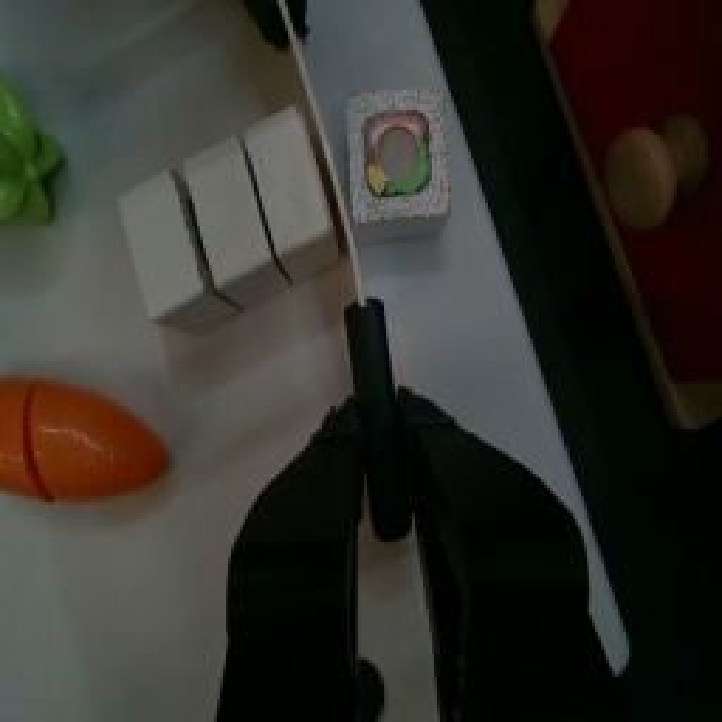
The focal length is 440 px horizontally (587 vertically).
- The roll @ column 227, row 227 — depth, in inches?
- 6.3 in
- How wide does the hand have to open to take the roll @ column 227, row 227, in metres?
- 0.022 m
